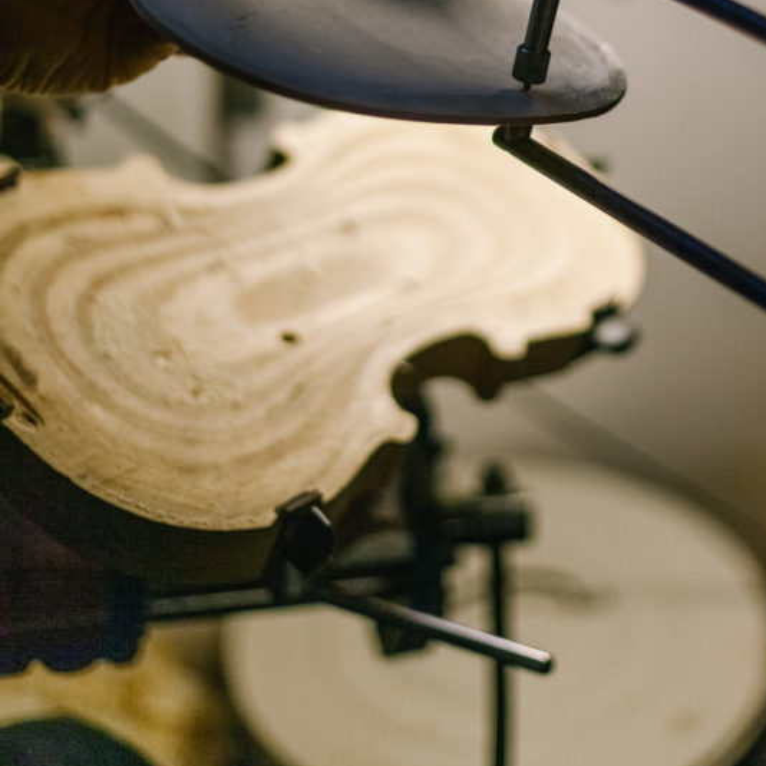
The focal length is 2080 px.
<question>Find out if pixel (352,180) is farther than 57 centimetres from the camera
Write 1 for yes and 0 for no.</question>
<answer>1</answer>
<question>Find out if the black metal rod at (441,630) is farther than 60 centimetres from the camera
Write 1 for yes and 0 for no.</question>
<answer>1</answer>
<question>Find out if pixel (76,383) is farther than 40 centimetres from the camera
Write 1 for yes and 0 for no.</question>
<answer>1</answer>
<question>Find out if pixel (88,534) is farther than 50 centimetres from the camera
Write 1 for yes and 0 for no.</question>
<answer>1</answer>
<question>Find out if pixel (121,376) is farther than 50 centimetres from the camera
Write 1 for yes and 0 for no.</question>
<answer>1</answer>
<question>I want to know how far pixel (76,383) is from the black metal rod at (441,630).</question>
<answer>Estimated: 0.188 metres.</answer>
